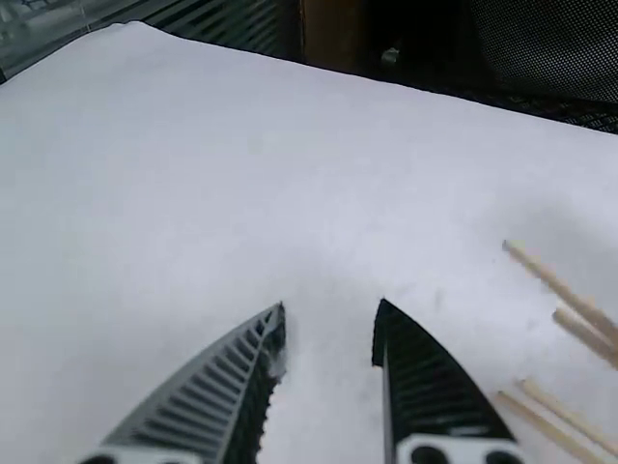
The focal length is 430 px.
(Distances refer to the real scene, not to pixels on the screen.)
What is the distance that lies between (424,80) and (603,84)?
251 mm

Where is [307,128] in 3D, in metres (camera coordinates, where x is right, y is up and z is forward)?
(-0.002, 0.097, 0.402)

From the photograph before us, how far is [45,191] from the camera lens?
330 mm

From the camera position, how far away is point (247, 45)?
36.45 inches

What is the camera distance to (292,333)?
0.250m

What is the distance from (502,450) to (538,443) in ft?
0.545

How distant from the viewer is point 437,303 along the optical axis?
267 millimetres

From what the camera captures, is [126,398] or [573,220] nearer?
[126,398]

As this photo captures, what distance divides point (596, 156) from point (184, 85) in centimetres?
39.3

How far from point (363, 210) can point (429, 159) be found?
0.298ft

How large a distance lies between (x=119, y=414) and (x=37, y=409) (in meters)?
0.042

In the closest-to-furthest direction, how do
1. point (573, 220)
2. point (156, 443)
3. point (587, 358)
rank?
1. point (156, 443)
2. point (587, 358)
3. point (573, 220)

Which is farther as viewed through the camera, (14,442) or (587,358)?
(587,358)

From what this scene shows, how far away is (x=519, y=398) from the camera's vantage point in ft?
0.741

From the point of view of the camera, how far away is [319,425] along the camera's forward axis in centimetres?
21.5

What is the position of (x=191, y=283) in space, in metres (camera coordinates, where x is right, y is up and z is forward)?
(-0.074, -0.032, 0.273)

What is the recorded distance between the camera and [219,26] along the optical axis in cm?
83.1

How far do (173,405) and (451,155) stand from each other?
1.113ft

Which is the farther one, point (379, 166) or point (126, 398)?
point (379, 166)

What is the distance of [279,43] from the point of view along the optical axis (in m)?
1.027

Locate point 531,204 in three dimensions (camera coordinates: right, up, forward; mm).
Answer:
(169, 22, 333)

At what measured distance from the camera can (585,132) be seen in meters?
0.405

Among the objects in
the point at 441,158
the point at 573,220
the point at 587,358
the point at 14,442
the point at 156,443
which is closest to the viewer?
the point at 156,443
